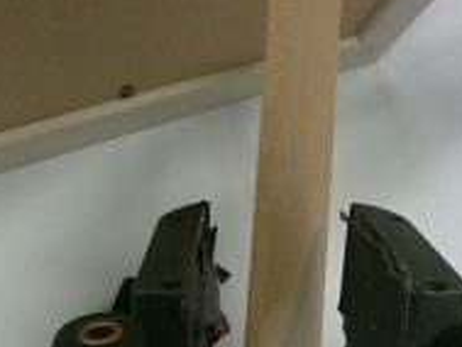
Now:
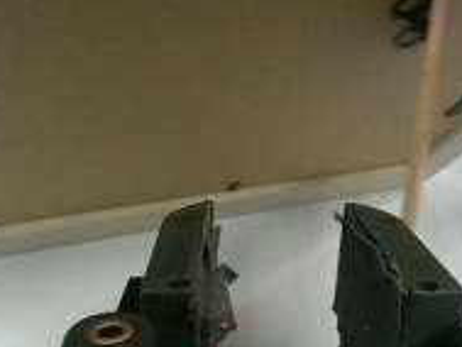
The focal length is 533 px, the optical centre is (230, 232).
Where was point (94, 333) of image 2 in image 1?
on the gripper
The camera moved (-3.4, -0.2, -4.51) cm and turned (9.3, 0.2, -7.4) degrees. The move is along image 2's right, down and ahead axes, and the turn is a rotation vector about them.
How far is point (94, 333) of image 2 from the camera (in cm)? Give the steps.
Same point in image 1: it moves with the camera, so can't triangulate
Estimated depth ≈ 7.2 cm
